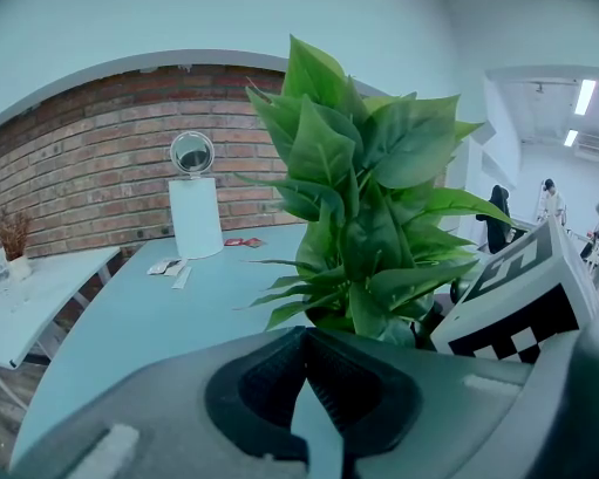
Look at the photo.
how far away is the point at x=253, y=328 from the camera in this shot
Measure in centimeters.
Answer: Around 23.5 cm.
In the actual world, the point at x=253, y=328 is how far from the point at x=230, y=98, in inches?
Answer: Around 29.9 in, point to point.
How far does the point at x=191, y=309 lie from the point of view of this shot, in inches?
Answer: 10.2 in or so.
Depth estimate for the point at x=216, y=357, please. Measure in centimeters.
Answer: Estimated at 6.4 cm.
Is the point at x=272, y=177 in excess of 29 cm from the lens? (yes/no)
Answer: yes
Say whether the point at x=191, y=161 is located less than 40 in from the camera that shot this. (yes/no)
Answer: yes
